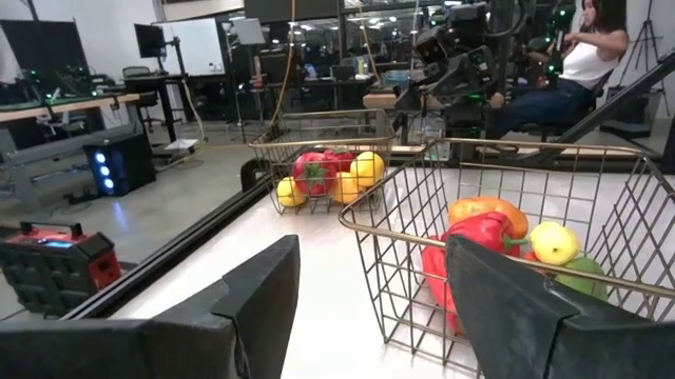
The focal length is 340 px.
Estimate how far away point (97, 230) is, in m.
2.448
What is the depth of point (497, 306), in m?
0.076
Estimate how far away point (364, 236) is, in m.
0.451
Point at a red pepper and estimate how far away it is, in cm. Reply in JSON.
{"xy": [486, 227], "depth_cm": 34.1}
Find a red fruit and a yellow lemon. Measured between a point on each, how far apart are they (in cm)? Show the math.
Red fruit: at (314, 172), depth ≈ 51.6 cm
Yellow lemon: at (366, 168), depth ≈ 53.3 cm
Offset in the image plane ≈ 7.9 cm
Depth offset = 53.3 - 51.6 = 1.7 cm
Total distance = sqrt(offset in the image plane^2 + depth offset^2) = sqrt(7.9^2 + 1.7^2) = 8.1 cm
